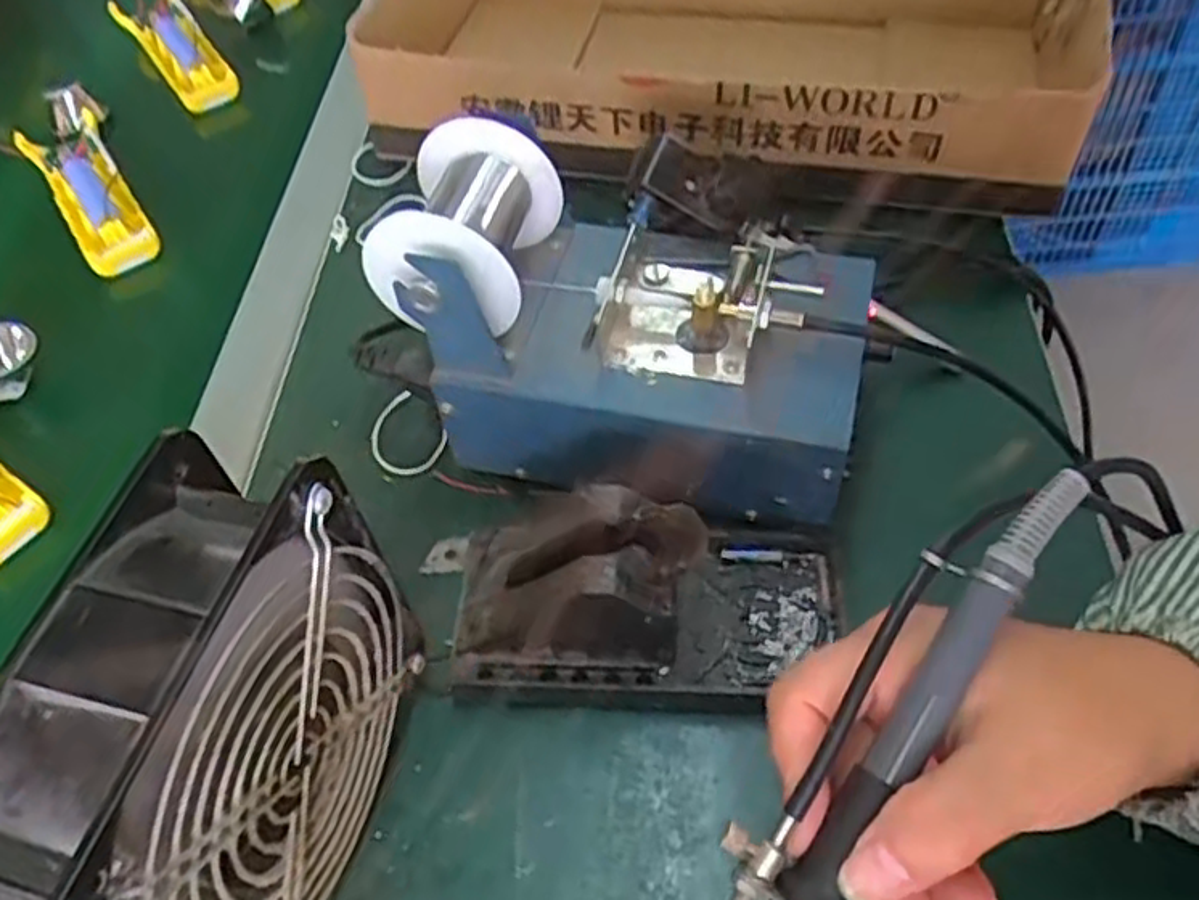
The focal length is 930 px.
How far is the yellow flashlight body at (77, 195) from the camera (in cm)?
60.2
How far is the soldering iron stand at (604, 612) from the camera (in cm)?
37.2
